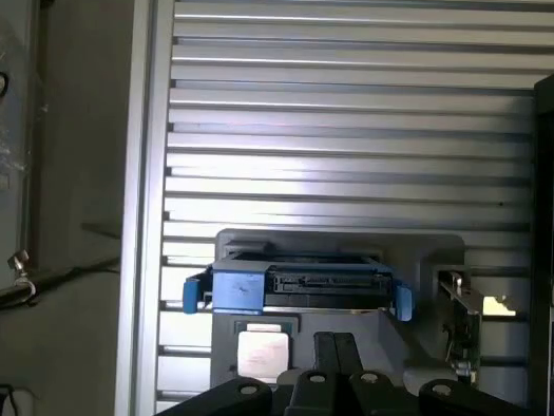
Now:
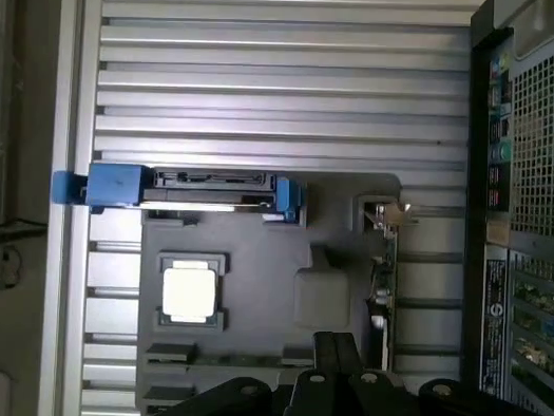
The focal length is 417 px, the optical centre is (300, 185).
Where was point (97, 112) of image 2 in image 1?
[166, 173]
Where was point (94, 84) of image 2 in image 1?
[163, 146]
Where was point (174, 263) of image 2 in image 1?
[248, 326]
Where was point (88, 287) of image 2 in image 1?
[159, 345]
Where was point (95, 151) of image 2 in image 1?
[164, 212]
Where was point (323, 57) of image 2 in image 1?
[388, 120]
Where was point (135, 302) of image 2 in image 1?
[207, 360]
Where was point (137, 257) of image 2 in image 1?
[209, 316]
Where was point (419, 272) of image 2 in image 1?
[483, 331]
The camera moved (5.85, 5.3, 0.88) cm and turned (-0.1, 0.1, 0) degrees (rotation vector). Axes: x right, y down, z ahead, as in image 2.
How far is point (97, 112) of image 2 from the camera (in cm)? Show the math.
In image 1: (166, 173)
Lens distortion: small
Without the rotation = (166, 173) rotated by (0.1, -0.1, 0) degrees = (165, 172)
Parallax in x = 165 − 97 = 68 px
Pixels from centre = 165 − 300 = -135 px
Depth = (focal length × move right − pixels from centre × move ahead) ÷ parallax = (417 × 5.85 − (-135) × 0.88) ÷ 68 = (2439.45 − (-118.8)) ÷ 68 = 2558.25 ÷ 68 = 37.6 cm
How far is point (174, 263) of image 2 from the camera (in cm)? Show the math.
In image 1: (248, 326)
Lens distortion: small
Without the rotation = (248, 326) rotated by (0.1, -0.1, 0) degrees = (247, 325)
Parallax in x = 247 − 174 = 73 px
Pixels from centre = 247 − 300 = -53 px
Depth = (focal length × move right − pixels from centre × move ahead) ÷ parallax = (417 × 5.85 − (-53) × 0.88) ÷ 73 = (2439.45 − (-46.64)) ÷ 73 = 2486.09 ÷ 73 = 34.1 cm
